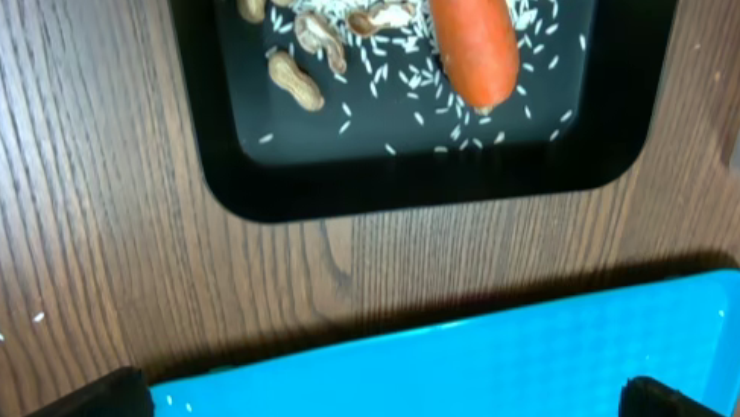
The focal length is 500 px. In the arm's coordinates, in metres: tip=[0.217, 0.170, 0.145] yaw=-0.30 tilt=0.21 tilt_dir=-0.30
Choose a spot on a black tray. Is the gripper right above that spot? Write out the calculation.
Black tray: at (325, 174)
Where the gripper would land: (316, 152)
Error right in the image ≈ 0.004 m
Error up in the image ≈ -0.009 m
Image right, in the arm's axes = (cos(yaw), sin(yaw)) = (cos(-0.30), sin(-0.30)) = (0.955, -0.296)
Image up, in the arm's axes = (-sin(yaw), cos(yaw)) = (0.296, 0.955)
Move = error right × image right + error up × image up = 0.004 × (0.955, -0.296) + (-0.009) × (0.296, 0.955) = (0.001, -0.010) m
Target = tip + move = (0.217, 0.170) + (0.001, -0.010) = (0.218, 0.160) m
Distance to move = √(0.001² + (-0.010)²) = 0.010 m
Lined up (within 0.02 m)? 0.010 < 0.02, so yes
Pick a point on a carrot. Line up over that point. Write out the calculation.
Carrot: at (470, 8)
Where the gripper would land: (316, 152)
Error right in the image ≈ 0.059 m
Error up in the image ≈ 0.063 m
Image right, in the arm's axes = (cos(yaw), sin(yaw)) = (cos(-0.30), sin(-0.30)) = (0.955, -0.296)
Image up, in the arm's axes = (-sin(yaw), cos(yaw)) = (0.296, 0.955)
Move = error right × image right + error up × image up = 0.059 × (0.955, -0.296) + 0.063 × (0.296, 0.955) = (0.075, 0.043) m
Target = tip + move = (0.217, 0.170) + (0.075, 0.043) = (0.292, 0.213) m
Distance to move = √(0.075² + 0.043²) = 0.086 m
Lined up before the move (within 0.02 m)? 0.086 ≥ 0.02, so no
